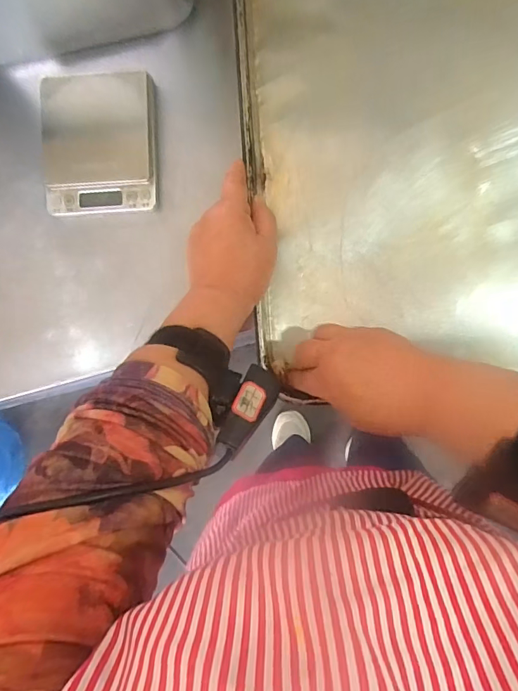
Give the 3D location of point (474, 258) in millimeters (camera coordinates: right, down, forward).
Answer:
(191, -76, 390)

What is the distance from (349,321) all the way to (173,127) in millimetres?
248

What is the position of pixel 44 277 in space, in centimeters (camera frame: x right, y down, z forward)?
(-20.7, -6.5, 42.5)

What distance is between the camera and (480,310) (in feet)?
1.279

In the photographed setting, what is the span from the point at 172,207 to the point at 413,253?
22.7 centimetres

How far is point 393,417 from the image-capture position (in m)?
0.300

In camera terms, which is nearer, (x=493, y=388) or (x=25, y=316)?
(x=493, y=388)

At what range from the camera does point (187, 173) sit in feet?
1.370

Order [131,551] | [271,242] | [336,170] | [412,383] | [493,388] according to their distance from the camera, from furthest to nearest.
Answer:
[336,170] → [271,242] → [412,383] → [493,388] → [131,551]

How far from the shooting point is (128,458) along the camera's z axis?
9.69 inches

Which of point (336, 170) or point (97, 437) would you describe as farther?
point (336, 170)

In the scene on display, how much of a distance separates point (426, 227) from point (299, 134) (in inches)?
5.63

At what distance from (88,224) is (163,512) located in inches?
11.27

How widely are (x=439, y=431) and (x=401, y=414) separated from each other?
0.084 ft

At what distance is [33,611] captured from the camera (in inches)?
7.13

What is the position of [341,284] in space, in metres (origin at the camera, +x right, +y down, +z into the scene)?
(0.076, -0.056, 0.403)

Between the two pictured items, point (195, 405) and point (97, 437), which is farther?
point (195, 405)

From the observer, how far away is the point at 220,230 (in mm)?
346

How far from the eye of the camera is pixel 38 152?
420 millimetres

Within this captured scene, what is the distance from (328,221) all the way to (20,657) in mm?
363

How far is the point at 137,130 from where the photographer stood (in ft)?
1.303

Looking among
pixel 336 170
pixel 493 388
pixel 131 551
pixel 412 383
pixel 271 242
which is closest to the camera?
pixel 131 551

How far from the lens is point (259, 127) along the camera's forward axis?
15.87 inches
